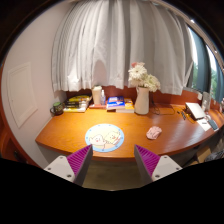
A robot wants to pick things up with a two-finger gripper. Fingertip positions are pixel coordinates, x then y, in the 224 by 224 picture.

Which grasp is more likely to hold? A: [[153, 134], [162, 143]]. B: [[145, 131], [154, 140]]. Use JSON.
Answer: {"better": "B", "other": "finger_hits_object"}

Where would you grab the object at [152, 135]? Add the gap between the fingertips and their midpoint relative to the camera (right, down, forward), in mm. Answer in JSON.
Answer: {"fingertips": [[147, 130], [159, 137]], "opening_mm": 88, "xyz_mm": [248, 131, 470]}

